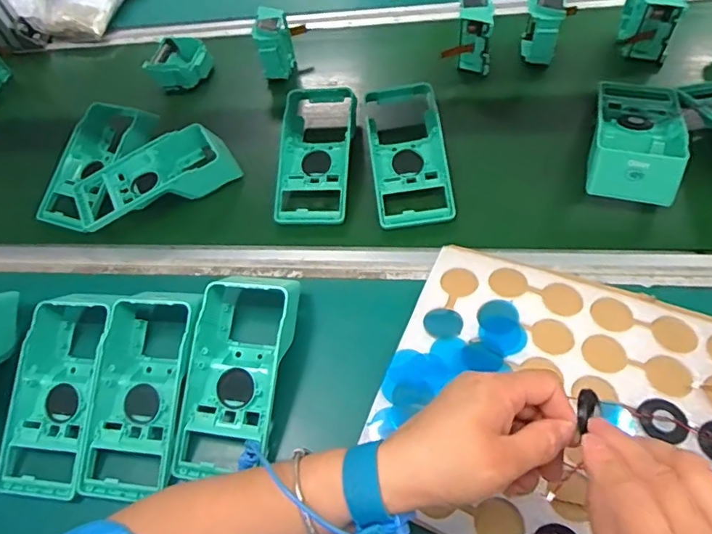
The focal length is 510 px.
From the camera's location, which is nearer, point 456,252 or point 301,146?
point 456,252

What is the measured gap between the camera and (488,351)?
0.440 meters

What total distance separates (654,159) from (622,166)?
27 millimetres

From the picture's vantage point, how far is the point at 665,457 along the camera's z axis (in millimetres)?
266

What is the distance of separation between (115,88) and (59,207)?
1.114 ft

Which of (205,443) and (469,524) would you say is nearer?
(469,524)

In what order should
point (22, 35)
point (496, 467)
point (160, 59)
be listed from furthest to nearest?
point (22, 35) > point (160, 59) > point (496, 467)

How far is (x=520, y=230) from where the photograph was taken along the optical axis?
1.762 feet

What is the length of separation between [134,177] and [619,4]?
0.651m

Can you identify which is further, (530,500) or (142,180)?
(142,180)

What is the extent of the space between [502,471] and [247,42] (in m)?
0.732

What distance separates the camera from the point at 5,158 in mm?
816

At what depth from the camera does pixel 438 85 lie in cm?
67.5

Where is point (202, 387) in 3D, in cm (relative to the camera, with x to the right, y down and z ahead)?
(-13.9, 10.8, 45.6)

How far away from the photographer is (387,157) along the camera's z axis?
0.590 metres

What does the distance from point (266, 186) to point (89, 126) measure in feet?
0.916

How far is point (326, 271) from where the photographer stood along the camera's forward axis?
0.531 m

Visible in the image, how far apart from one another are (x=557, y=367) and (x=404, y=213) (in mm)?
219

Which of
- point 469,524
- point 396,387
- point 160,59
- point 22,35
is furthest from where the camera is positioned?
point 22,35

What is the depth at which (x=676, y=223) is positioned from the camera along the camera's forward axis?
51.5 cm

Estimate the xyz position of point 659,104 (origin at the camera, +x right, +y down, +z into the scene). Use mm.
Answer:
(331, -177, 577)

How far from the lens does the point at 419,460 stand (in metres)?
0.275

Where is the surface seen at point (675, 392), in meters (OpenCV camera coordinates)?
(0.246, 0.097, 0.407)
